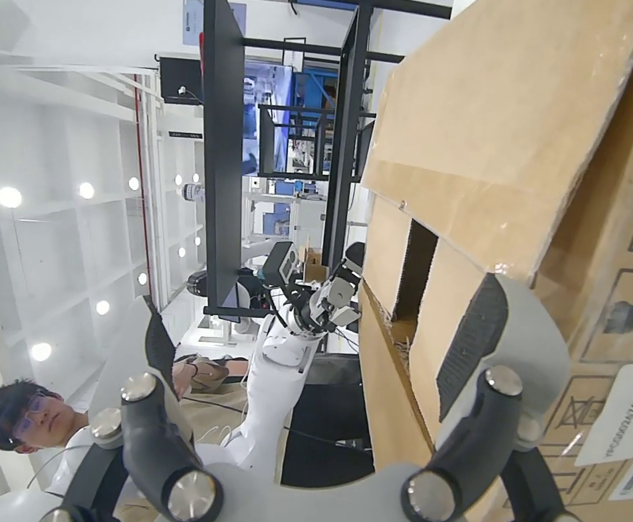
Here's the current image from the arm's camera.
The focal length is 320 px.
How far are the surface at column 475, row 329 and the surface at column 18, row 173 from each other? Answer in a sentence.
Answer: The surface at column 475, row 329 and the surface at column 18, row 173 are 5.40m apart.
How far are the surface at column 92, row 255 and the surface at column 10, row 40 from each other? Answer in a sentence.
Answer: The surface at column 92, row 255 and the surface at column 10, row 40 are 2.84m apart.
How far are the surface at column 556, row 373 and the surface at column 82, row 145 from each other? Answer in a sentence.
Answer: The surface at column 556, row 373 and the surface at column 82, row 145 are 5.76m apart.
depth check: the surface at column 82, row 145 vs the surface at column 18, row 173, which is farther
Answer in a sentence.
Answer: From the camera's viewpoint, the farther of the surface at column 82, row 145 and the surface at column 18, row 173 is the surface at column 82, row 145.
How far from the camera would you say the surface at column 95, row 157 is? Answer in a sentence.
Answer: In this image, the depth of the surface at column 95, row 157 is roughly 4.67m.
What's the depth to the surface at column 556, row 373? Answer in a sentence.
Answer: From the viewpoint of this photo, the surface at column 556, row 373 is 0.07m away.
